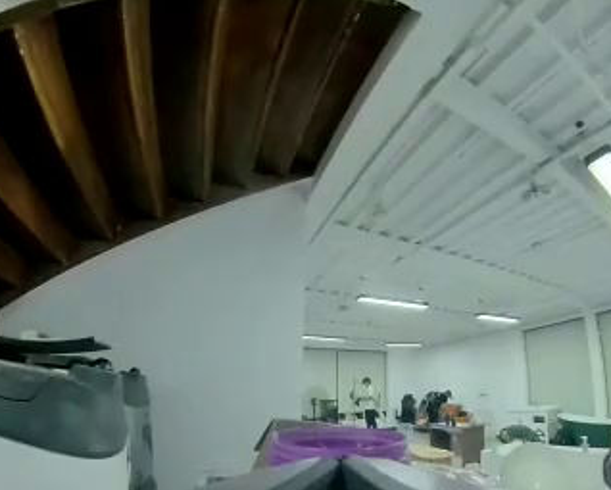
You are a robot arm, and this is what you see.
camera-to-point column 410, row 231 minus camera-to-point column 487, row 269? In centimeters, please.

Around -46 centimetres

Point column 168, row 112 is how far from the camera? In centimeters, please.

Around 116 centimetres

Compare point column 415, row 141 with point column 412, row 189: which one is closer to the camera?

Point column 415, row 141

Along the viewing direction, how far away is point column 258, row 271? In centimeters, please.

Around 178 centimetres

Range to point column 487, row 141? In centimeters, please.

Around 176 centimetres

